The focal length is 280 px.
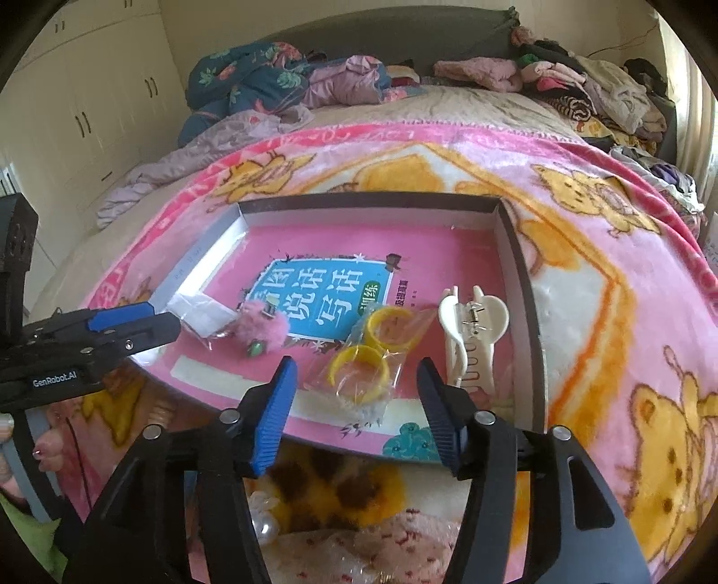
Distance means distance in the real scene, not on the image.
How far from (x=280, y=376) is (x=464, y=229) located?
0.227 m

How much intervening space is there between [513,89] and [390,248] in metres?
1.505

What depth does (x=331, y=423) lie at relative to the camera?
15.2 cm

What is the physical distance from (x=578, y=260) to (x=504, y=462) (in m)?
0.244

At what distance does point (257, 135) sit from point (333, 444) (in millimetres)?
855

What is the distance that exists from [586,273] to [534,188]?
16.4 cm

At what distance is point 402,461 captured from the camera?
10.4 cm

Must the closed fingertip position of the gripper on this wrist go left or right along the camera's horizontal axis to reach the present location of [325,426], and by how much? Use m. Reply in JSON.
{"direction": "left", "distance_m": 0.020}

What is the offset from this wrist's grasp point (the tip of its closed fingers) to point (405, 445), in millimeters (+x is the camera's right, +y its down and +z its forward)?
(26, 47, 7)

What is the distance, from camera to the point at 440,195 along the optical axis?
0.245m

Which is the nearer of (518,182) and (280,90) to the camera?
(518,182)

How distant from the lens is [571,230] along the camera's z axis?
231mm

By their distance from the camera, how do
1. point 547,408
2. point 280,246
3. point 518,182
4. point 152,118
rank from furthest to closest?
point 152,118 → point 518,182 → point 280,246 → point 547,408

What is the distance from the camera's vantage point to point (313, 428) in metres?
0.151

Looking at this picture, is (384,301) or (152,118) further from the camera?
(152,118)

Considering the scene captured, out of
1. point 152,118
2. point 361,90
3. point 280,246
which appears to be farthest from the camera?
point 152,118

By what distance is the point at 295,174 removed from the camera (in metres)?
0.420

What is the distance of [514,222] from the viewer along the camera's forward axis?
0.252 meters

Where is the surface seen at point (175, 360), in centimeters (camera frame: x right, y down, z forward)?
(-16.0, 5.7, 20.2)

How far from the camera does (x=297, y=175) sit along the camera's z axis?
416 millimetres

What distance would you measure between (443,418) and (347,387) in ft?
0.261

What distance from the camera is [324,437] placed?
5.76 inches

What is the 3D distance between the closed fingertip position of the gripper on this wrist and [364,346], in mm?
39

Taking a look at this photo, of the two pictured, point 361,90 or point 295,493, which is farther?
point 361,90

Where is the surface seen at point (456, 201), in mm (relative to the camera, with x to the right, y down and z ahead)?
(96, -90, 244)

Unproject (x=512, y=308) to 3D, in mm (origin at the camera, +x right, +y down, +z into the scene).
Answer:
(113, 10, 177)

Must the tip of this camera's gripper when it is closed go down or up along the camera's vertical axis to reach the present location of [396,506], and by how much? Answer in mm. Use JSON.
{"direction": "down", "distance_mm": 77}
